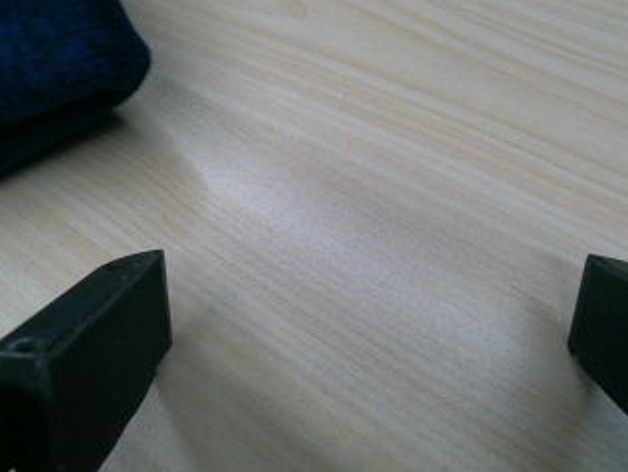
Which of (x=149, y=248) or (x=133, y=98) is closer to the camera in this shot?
(x=149, y=248)

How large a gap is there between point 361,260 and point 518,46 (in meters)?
0.096

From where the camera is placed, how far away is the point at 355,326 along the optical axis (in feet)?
0.335

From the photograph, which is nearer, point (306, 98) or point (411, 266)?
point (411, 266)

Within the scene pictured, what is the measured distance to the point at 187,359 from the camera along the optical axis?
10.0 centimetres

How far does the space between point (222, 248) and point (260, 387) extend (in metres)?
0.036

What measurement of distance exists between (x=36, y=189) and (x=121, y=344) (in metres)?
0.077

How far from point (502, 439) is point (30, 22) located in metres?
0.154

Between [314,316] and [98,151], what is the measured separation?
0.080m

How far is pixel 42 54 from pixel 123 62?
0.019 m

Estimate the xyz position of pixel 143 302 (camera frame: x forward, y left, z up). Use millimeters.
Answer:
(74, 29, -11)

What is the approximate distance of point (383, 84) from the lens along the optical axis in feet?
0.447

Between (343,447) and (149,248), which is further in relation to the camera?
(149,248)

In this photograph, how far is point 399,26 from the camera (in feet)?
0.485

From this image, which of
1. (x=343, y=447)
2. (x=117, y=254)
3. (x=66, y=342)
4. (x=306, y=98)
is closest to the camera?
(x=66, y=342)

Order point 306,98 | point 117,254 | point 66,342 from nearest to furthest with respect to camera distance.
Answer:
point 66,342, point 117,254, point 306,98

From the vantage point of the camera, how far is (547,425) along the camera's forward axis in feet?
0.300

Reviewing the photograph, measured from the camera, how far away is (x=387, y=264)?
0.109 meters

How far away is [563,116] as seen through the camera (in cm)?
12.9

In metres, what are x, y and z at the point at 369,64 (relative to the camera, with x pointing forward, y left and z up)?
(0.140, -0.018, 0.056)

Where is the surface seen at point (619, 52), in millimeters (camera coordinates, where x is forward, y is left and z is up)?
(140, -102, 61)

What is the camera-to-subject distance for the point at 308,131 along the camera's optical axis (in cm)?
12.8

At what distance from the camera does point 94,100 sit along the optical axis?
123 mm
